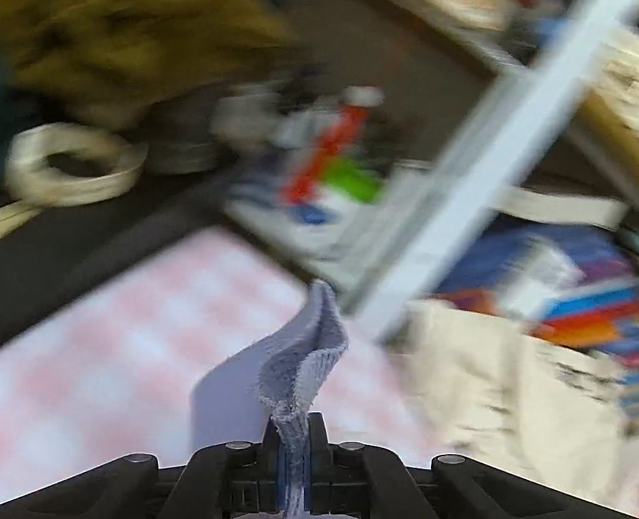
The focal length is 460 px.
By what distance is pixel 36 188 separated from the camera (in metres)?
0.27

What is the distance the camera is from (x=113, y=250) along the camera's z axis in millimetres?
298

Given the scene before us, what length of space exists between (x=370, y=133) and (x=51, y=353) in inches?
19.00

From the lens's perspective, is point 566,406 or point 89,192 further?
point 566,406

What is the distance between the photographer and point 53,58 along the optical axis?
26.1 cm

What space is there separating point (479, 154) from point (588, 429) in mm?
319

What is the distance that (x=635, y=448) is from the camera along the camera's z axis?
0.42 metres

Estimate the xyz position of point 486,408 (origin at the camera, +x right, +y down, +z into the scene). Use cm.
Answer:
(15.9, 13.6, 39.7)

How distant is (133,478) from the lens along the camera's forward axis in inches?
3.04

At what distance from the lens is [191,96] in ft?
1.09

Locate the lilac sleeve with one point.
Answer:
(300, 357)

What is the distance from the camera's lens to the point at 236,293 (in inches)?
15.15

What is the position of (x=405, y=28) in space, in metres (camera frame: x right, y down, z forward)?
(0.125, -0.338, 0.604)

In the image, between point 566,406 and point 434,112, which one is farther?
point 434,112

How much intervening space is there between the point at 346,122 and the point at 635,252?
0.35 m

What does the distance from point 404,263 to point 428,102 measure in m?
0.29

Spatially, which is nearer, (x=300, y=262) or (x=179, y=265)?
(x=179, y=265)

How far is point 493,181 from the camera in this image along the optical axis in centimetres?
38.4
